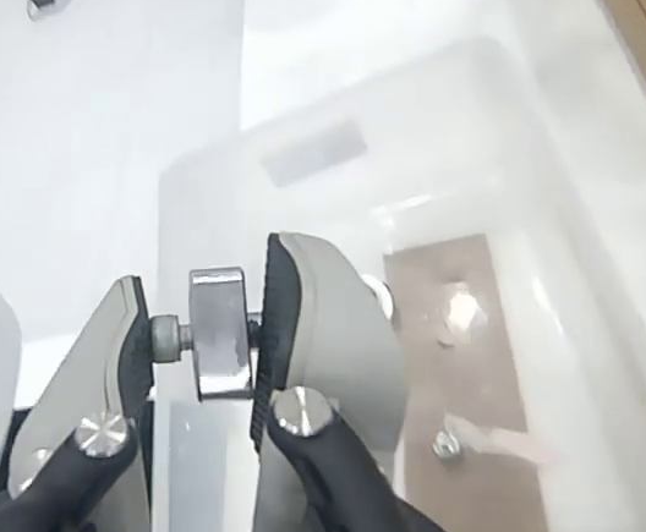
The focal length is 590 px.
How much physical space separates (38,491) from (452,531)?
26.1cm

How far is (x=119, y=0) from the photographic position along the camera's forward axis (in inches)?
87.51

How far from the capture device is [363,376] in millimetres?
105

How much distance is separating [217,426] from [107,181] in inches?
59.79

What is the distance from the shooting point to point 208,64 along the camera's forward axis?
1849 mm

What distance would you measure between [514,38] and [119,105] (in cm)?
168.8

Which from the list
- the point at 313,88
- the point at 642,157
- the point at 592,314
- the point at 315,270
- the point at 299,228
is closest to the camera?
the point at 315,270

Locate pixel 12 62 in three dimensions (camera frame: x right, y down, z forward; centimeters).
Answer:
(-123.4, -85.7, 223.4)

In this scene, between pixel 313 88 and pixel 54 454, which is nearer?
pixel 54 454

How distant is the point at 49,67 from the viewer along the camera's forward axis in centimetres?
213.3

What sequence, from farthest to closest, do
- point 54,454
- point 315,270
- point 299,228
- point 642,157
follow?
point 299,228 > point 642,157 > point 315,270 > point 54,454

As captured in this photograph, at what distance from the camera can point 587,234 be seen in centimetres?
34.7

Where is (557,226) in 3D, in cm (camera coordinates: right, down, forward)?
(12.9, -2.1, 35.6)

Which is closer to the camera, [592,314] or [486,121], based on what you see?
[592,314]

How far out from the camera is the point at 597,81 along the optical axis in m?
0.395

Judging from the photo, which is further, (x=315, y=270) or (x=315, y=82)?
(x=315, y=82)

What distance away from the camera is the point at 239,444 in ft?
1.129

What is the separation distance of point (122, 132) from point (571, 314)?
1707 mm

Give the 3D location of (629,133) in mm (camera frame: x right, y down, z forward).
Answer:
(171, -74, 370)

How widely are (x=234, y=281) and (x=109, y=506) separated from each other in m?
0.054

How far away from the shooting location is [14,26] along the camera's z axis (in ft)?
7.831

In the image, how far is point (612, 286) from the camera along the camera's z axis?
1.086ft
